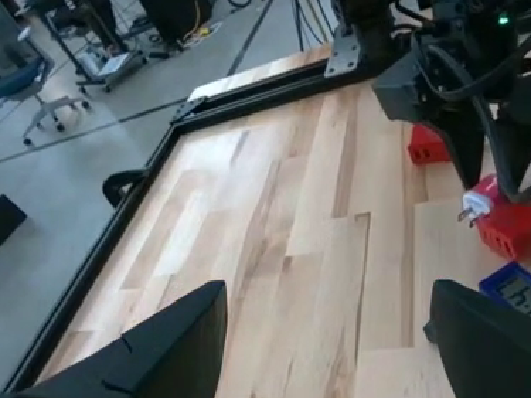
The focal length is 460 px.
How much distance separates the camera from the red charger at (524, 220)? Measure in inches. 13.6 inches
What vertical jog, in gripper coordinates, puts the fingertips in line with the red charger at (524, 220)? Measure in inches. Down: 2.6 inches
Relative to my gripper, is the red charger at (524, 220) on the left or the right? Right
